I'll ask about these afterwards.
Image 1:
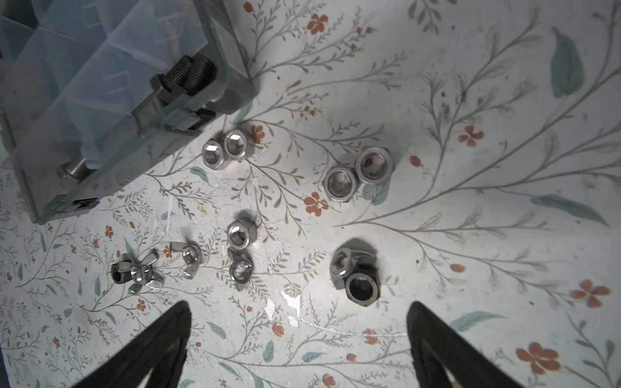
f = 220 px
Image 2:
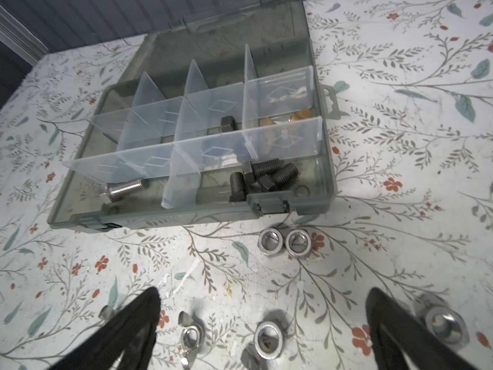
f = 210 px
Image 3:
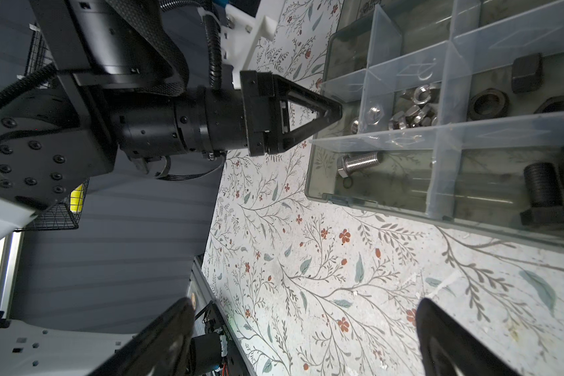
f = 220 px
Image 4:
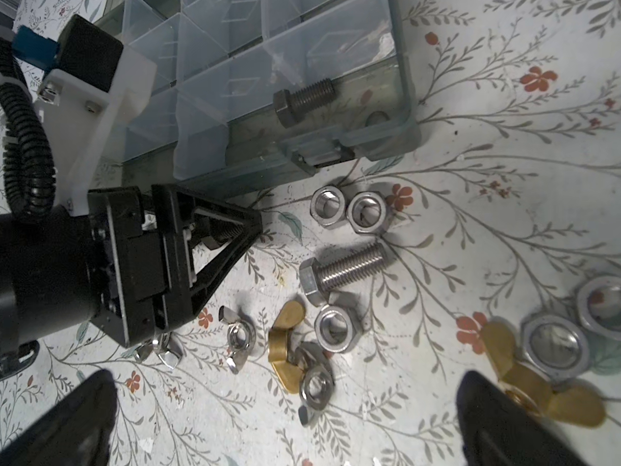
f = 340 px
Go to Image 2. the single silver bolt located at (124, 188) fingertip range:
9.5 inches
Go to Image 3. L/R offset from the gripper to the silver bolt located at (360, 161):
2.6 inches right
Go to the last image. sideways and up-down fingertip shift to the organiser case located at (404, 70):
2.3 inches right and 2.5 inches up
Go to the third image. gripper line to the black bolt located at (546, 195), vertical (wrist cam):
0.6 inches up
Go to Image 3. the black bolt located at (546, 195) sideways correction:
6.2 inches right
